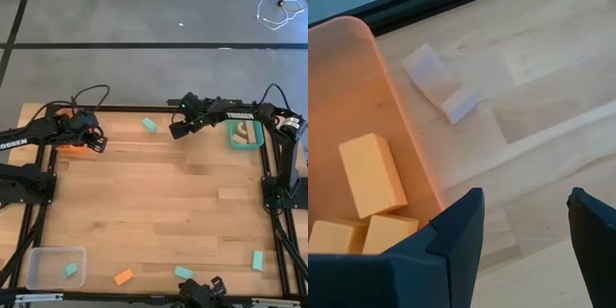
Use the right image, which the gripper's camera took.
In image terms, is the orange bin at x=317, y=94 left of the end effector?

yep

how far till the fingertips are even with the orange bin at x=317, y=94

roughly 162 millimeters

